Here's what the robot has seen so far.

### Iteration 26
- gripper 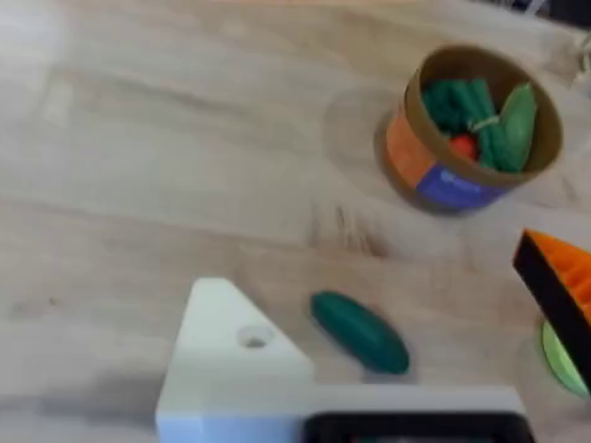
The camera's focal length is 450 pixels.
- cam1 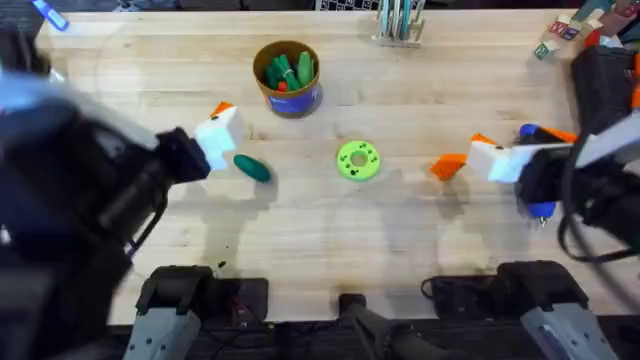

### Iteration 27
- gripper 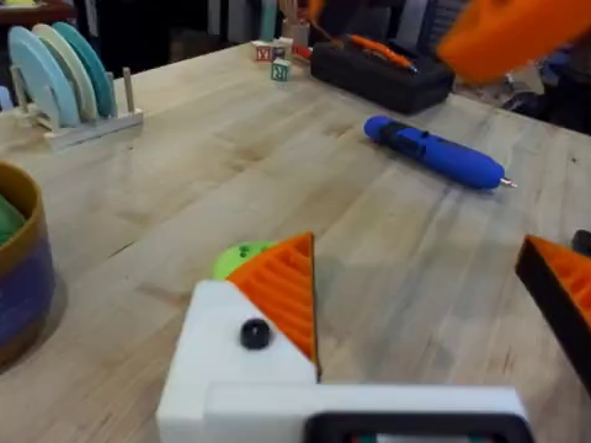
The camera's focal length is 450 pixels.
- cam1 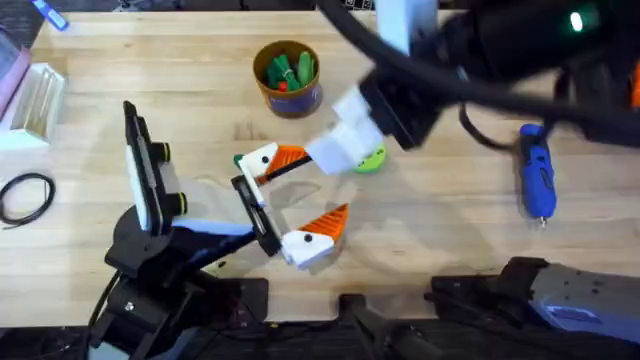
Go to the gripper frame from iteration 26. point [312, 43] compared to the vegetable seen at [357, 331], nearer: The vegetable seen at [357, 331].
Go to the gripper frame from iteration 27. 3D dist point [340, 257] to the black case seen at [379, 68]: 0.488 m.
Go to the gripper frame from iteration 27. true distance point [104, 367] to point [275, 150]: 0.371 m.
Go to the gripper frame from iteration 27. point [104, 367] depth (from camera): 0.315 m.
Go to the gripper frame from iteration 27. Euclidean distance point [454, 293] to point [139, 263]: 0.292 m.
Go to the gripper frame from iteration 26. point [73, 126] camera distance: 0.383 m.
